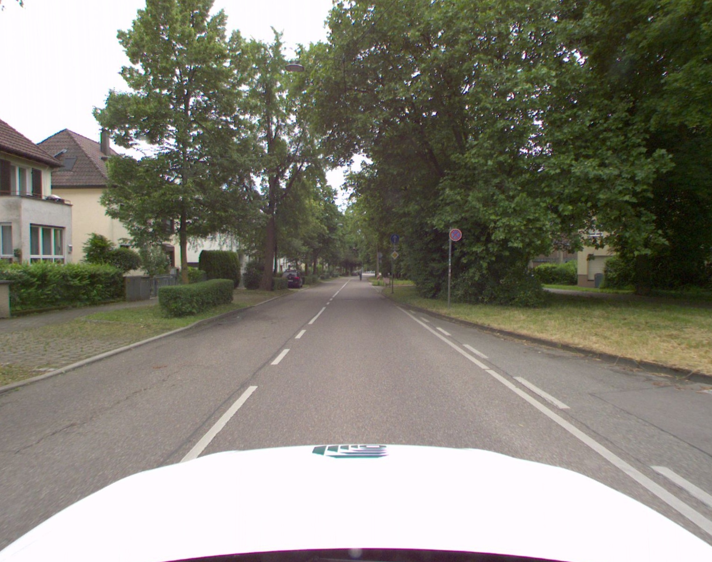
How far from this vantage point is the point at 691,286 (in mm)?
27351

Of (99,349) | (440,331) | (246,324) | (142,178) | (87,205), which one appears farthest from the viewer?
(87,205)

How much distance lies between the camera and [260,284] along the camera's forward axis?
29.4 metres

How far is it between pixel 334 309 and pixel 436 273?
479cm

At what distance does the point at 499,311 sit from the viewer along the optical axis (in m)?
15.0

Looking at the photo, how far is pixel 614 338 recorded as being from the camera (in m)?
9.00

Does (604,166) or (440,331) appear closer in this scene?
(440,331)

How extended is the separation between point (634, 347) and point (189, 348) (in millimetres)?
8480

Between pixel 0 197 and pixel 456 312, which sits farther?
pixel 0 197

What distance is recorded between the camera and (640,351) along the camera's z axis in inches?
304

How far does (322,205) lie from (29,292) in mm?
38502

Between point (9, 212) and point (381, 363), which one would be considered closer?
point (381, 363)

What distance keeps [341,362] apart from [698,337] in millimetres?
7030

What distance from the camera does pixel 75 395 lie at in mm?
5895

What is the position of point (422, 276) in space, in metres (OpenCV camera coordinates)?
(3.09, -0.21, 21.41)

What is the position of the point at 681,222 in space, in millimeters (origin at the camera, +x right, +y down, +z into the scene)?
(15437, -2765, 21960)

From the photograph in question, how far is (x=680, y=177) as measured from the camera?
15.2m

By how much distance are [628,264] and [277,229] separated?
25347mm

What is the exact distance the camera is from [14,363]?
7.76m

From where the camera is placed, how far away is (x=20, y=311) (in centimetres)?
1422

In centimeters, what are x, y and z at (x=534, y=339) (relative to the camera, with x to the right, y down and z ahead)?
(381, 122, 984)

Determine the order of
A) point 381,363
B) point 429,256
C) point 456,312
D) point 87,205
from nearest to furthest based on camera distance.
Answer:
point 381,363 < point 456,312 < point 429,256 < point 87,205

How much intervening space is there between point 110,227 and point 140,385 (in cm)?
2491
